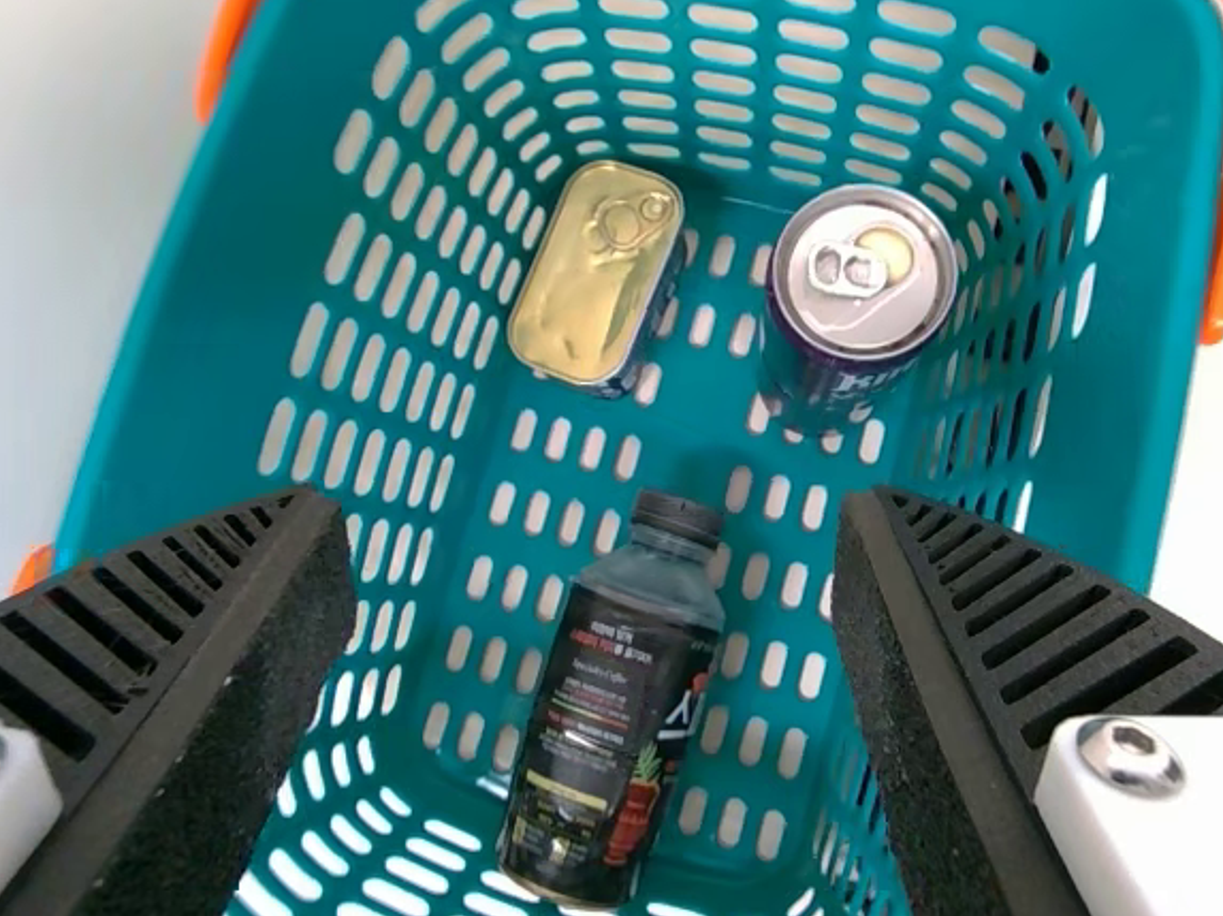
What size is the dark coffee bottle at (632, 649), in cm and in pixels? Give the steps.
Physical span ≈ 16.1 cm
Edges: (553, 899), (681, 499)
Span in the image = sqrt((681 - 553)^2 + (899 - 499)^2) = 420 px
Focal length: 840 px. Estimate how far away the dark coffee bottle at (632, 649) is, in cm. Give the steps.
Distance = focal length * physical span / span in the image = 840 * 16.1 / 420 = 32.2 cm
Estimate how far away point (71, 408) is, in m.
0.413
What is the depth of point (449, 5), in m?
0.296
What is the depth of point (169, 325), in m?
0.222
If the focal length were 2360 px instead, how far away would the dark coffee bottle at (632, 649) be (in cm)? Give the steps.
Distance = focal length * physical span / span in the image = 2360 * 16.1 / 420 = 90.5 cm
